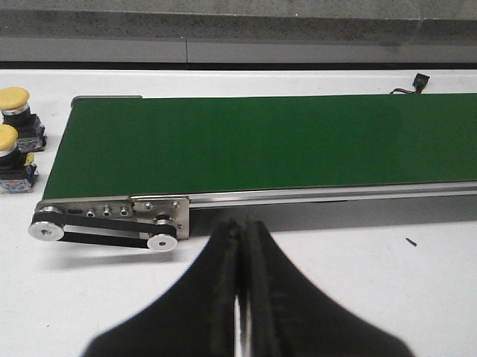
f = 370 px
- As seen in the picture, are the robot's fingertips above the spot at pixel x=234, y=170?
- No.
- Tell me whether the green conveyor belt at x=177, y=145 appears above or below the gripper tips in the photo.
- Above.
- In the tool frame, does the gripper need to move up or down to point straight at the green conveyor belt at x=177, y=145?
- Down.
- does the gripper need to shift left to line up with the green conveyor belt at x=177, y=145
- Yes.
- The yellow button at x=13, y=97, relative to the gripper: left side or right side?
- Left.
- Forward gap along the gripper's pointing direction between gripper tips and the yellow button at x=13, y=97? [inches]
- About 12.7 inches.
